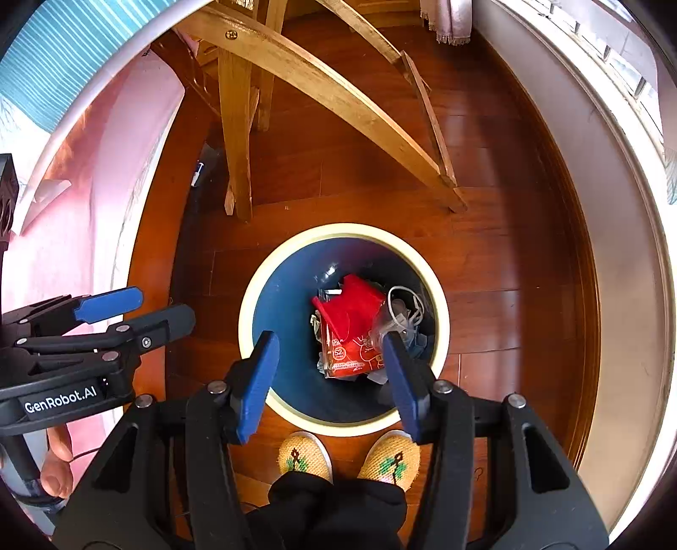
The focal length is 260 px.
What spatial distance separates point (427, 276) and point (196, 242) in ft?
2.025

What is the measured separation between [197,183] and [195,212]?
10.3 cm

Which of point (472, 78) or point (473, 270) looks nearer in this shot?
point (473, 270)

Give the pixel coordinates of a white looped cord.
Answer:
(402, 311)

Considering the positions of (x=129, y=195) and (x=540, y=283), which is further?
(x=540, y=283)

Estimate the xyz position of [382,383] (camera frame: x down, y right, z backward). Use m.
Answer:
(0.193, 0.084, -0.387)

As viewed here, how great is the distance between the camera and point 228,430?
0.200ft

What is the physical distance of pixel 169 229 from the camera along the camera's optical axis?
45.2cm

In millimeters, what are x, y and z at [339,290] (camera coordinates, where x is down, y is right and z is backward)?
(41, 14, -428)

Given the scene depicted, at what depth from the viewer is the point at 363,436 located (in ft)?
1.481

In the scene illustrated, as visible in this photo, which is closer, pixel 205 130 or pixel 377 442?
pixel 377 442

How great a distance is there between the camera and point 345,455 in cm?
44.2

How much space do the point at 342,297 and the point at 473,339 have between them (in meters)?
0.290

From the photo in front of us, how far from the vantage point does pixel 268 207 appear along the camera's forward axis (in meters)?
0.623

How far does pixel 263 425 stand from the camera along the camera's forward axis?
0.507 metres

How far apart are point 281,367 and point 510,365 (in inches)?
17.97

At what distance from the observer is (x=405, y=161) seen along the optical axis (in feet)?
1.183

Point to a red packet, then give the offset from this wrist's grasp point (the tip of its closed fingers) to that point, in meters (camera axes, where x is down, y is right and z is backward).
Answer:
(351, 330), offset (0.061, 0.031, -0.255)

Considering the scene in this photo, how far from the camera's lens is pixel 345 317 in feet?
1.293
